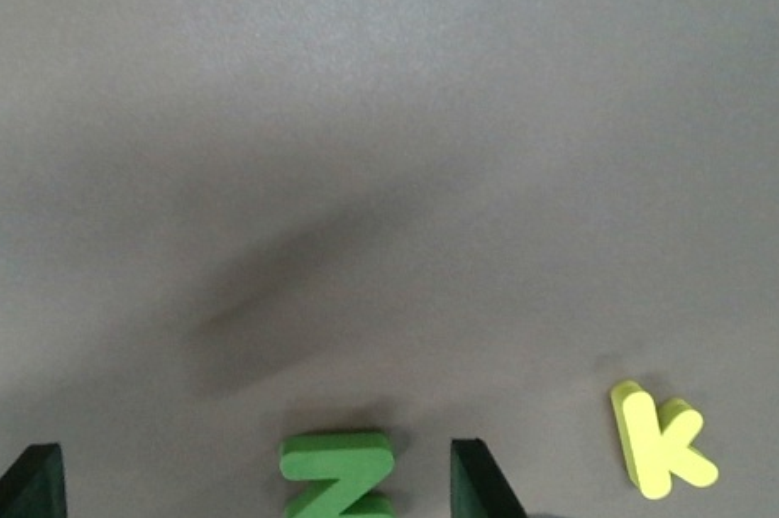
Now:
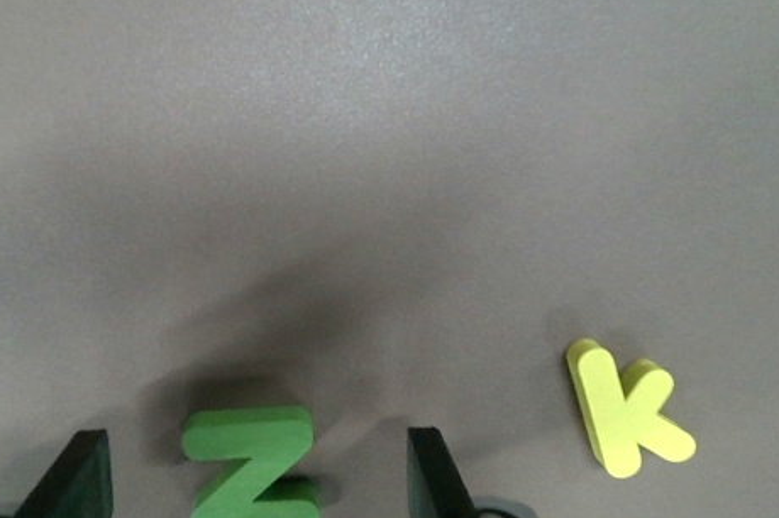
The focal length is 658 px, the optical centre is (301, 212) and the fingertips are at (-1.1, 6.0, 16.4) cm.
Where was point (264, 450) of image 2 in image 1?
[350, 472]
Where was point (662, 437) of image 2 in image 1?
[691, 466]
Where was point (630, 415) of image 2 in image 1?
[664, 447]
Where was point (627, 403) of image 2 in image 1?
[662, 437]
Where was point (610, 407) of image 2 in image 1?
[648, 440]
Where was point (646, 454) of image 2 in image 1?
[675, 479]
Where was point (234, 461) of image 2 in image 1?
[324, 481]
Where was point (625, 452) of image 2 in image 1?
[658, 477]
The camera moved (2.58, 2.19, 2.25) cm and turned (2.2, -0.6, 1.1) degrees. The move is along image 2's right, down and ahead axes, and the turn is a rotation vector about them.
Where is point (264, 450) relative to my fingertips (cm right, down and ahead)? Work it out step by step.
Same point in image 1: (350, 472)
Lens distortion: small
Without the rotation = (350, 472) rotated by (-2.2, 0.6, -1.1) degrees = (363, 501)
Disparity in x = 363 - 264 = 99 px
Pixels from centre = 363 - 301 = 62 px
Depth = (focal length * move right - pixels from centre * move ahead) / disparity = (658 * 2.58 - 62 * 2.25) / 99 = (1697.64 - 139.5) / 99 = 1558.14 / 99 = 15.7 cm
Right of the camera = (x - centre x) * depth / focal length = (264 - 301) * 15.7 / 658 = -0.9 cm
Down from the camera = (y - centre y) * depth / focal length = (450 - 212) * 15.7 / 658 = 5.7 cm
Offset = (right, down, depth) - fingertips = (-0.9, 5.7, 15.7) - (-1.1, 6.0, 16.4) = (0.2, -0.3, -0.7) cm
Between the fingers? yes
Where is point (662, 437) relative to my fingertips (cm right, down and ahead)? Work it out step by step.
Same point in image 1: (691, 466)
Lens distortion: small
Without the rotation = (691, 466) rotated by (-2.2, 0.6, -1.1) degrees = (712, 489)
Disparity in y = 489 - 437 = 52 px
Pixels from centre = 489 - 212 = 277 px
Depth = (focal length * move down - pixels from centre * move ahead) / disparity = (658 * 2.19 - 277 * 2.25) / 52 = (1441.02 - 623.25) / 52 = 817.77 / 52 = 15.7 cm
Right of the camera = (x - centre x) * depth / focal length = (662 - 301) * 15.7 / 658 = 8.6 cm
Down from the camera = (y - centre y) * depth / focal length = (437 - 212) * 15.7 / 658 = 5.4 cm
Offset = (right, down, depth) - fingertips = (8.6, 5.4, 15.7) - (-1.1, 6.0, 16.4) = (9.7, -0.6, -0.7) cm
Between the fingers? no
